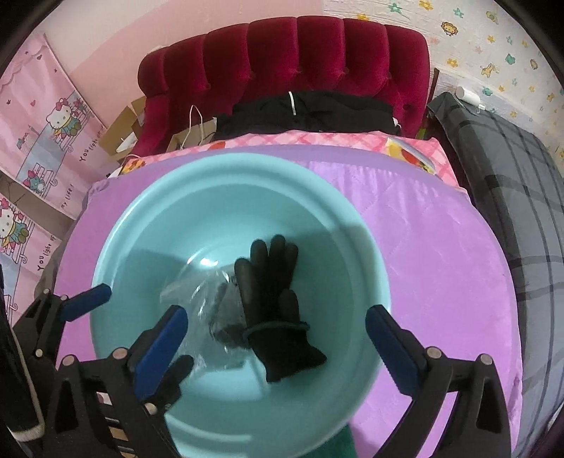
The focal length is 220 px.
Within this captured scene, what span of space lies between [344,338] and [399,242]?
5.48 inches

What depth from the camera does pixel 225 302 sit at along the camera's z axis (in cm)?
22.7

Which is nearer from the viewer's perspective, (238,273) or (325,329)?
(325,329)

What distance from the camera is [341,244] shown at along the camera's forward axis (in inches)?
6.29

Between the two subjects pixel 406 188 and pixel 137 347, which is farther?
pixel 406 188

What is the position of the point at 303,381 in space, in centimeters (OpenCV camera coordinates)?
(2.2, 12.1, 16.2)

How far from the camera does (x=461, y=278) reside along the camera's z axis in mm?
190

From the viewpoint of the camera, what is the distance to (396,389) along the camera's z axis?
165 mm

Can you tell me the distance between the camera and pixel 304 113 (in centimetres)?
66.3

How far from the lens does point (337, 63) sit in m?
0.565

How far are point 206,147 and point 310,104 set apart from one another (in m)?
0.471

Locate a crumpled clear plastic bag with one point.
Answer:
(211, 310)

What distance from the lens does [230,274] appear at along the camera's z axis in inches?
9.38

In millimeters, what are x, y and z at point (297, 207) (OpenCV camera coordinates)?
(17, -32, 189)

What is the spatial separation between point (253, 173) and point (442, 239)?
0.235 meters

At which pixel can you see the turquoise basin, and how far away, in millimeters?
(140, 218), 196 millimeters

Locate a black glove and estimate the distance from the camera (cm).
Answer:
(275,299), 19.4 cm

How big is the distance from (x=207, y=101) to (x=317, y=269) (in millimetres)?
848

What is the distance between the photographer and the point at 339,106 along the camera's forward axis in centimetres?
60.5

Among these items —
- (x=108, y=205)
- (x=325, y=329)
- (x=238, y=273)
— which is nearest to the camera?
(x=325, y=329)
